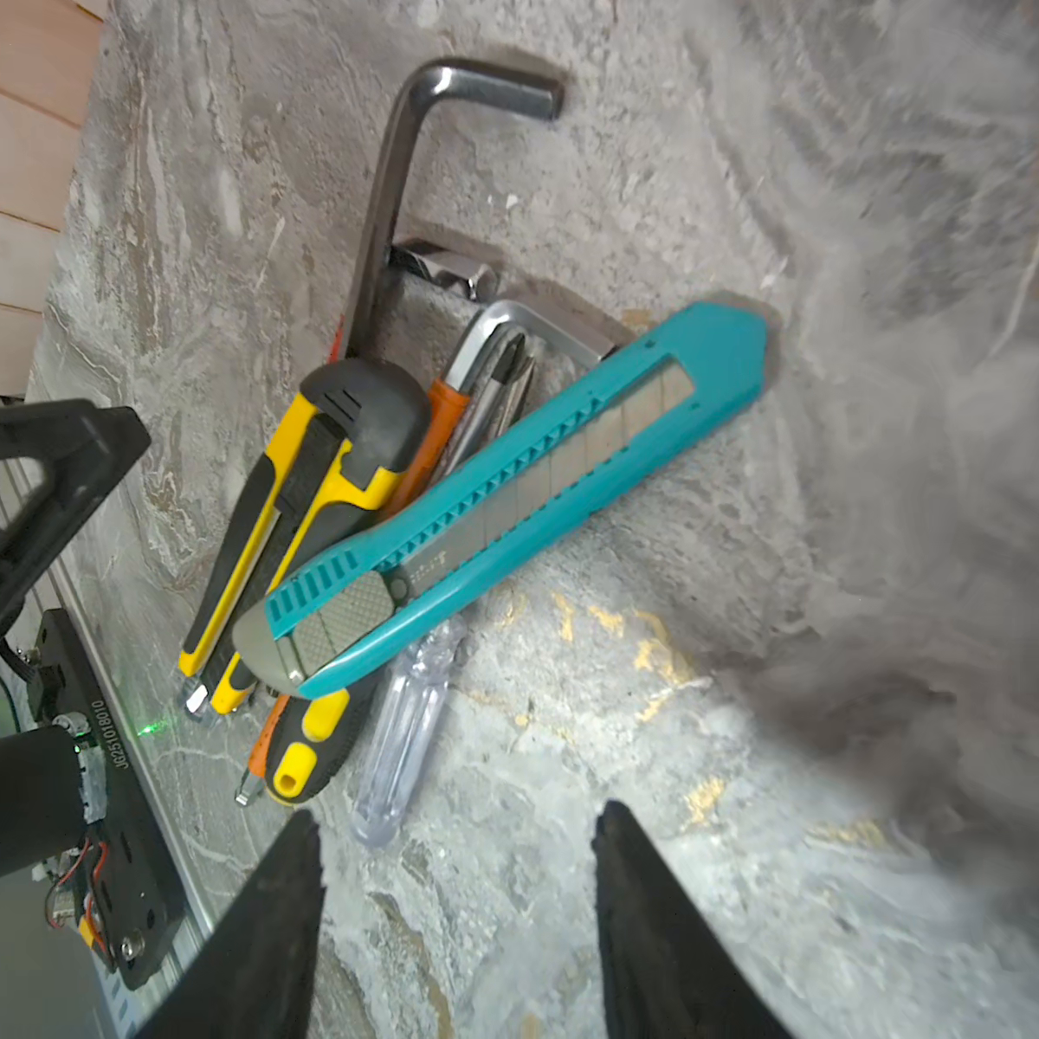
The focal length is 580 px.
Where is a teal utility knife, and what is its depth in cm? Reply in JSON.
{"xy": [408, 571], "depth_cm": 15.5}
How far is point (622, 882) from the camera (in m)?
0.08
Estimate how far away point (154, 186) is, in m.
0.29
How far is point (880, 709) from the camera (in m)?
0.11
